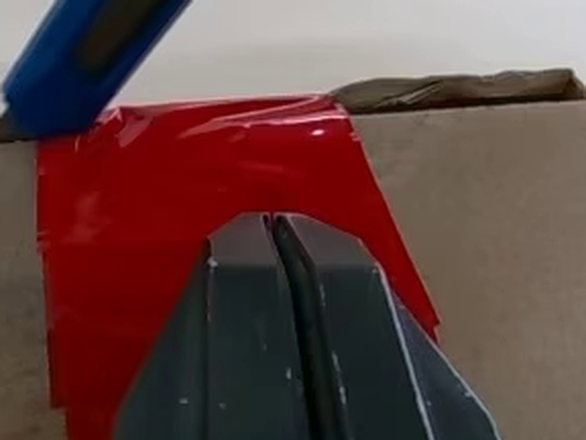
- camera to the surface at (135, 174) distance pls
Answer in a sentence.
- It's about 10.5 centimeters away.
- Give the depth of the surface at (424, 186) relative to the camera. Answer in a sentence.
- It's 11.6 centimeters away.
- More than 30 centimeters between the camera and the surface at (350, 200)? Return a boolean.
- False
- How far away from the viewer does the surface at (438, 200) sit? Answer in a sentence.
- It's about 11.5 centimeters away.
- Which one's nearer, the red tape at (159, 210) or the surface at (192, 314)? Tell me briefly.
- Going with the surface at (192, 314).
